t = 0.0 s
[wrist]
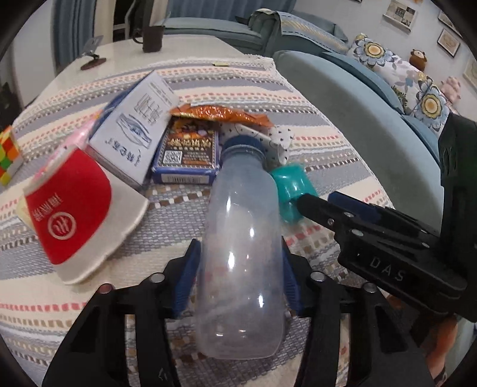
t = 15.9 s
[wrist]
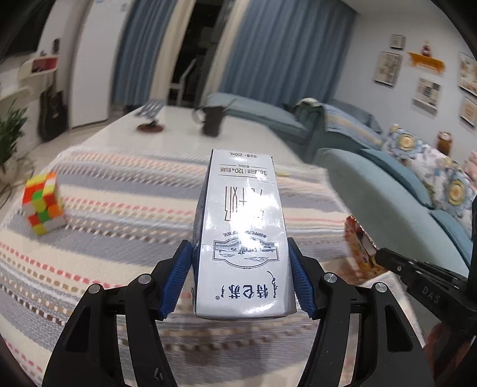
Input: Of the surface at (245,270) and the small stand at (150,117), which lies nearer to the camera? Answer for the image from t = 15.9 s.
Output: the surface at (245,270)
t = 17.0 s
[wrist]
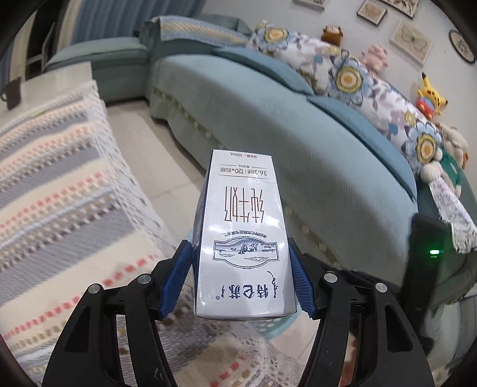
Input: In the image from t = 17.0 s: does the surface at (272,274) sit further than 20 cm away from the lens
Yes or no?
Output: no
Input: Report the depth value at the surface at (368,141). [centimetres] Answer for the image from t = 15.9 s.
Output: 110.3 cm
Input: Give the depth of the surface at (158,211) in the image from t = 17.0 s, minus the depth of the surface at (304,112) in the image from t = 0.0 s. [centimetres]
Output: 31.9 cm
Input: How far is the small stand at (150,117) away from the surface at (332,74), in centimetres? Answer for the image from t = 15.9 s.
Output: 253.3 cm
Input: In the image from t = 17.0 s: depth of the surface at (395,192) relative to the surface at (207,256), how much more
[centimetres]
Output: 36.8 cm
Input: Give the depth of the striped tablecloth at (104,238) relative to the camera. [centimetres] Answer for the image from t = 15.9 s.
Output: 17.6 cm
